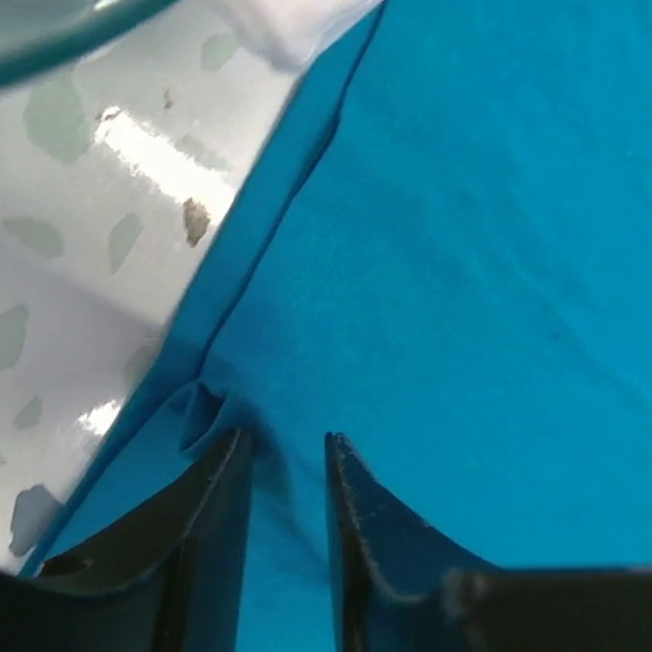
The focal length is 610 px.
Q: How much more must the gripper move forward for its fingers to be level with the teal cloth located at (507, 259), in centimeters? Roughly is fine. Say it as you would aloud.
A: Eight centimetres
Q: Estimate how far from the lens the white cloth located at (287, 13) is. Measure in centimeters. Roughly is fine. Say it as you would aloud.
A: Seven centimetres
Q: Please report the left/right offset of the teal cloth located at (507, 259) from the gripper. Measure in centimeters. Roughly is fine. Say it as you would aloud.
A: Right: seven centimetres
